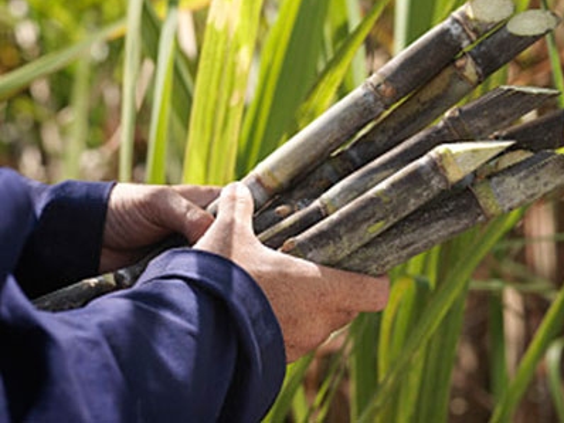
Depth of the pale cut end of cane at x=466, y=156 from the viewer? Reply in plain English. The pale cut end of cane at x=466, y=156 has a depth from the camera of 1.293 meters.
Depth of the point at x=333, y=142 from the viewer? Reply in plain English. The point at x=333, y=142 has a depth from the camera of 1.425 meters.
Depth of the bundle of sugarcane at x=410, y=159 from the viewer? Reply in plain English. The bundle of sugarcane at x=410, y=159 has a depth from the camera of 1.376 meters.
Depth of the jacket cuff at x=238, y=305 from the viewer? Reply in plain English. The jacket cuff at x=238, y=305 has a depth from the camera of 1.245 meters.
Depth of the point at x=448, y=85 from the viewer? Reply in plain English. The point at x=448, y=85 has a depth from the camera of 1.409 meters.
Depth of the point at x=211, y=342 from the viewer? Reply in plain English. The point at x=211, y=342 has a depth from the camera of 1.234 meters.
